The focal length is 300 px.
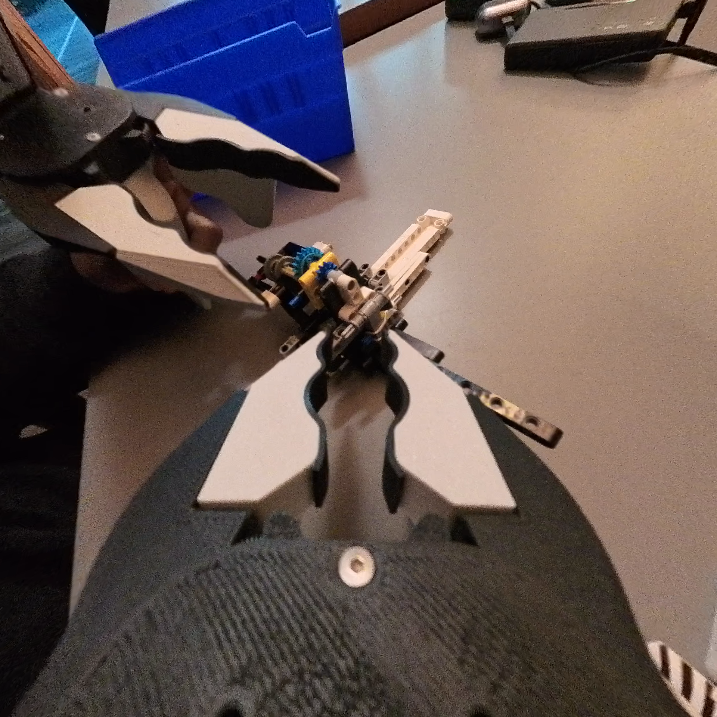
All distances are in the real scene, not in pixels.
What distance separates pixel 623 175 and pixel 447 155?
0.136m

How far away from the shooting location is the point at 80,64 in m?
3.071

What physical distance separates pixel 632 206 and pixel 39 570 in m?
0.438

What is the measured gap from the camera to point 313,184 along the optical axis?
0.166 meters

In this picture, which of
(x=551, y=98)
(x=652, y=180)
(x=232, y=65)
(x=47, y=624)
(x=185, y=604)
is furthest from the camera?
(x=551, y=98)

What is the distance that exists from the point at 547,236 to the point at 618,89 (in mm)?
191

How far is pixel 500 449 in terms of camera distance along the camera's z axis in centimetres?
7.5

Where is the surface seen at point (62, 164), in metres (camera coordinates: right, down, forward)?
(-0.135, -0.089, 0.137)

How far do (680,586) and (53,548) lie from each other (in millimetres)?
320

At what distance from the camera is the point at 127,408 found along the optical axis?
22.0 centimetres

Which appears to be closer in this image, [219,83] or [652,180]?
[652,180]

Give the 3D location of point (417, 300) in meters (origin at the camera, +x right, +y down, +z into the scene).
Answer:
(0.041, -0.041, 0.210)

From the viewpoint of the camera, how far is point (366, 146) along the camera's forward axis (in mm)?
313

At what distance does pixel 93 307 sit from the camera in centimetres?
24.0

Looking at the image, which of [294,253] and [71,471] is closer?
[294,253]

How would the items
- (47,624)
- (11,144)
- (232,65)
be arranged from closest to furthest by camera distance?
(11,144) → (47,624) → (232,65)

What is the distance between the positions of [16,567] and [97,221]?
199mm

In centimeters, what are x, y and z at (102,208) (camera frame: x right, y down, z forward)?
(-11.5, -6.7, 13.5)

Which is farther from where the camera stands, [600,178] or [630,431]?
[600,178]

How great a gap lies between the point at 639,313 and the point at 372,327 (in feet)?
0.504

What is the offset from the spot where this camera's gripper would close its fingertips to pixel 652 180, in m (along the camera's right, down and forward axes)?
(0.208, -0.111, 0.060)

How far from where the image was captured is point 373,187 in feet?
0.915

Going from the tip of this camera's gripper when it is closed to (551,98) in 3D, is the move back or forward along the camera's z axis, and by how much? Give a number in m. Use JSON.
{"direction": "forward", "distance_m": 0.131}

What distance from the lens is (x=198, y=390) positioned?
0.214 metres

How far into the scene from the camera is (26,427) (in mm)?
254

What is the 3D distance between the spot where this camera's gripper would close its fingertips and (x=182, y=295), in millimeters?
194

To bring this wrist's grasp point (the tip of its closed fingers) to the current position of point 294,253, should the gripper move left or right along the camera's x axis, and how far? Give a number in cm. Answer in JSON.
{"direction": "left", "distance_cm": 4.3}
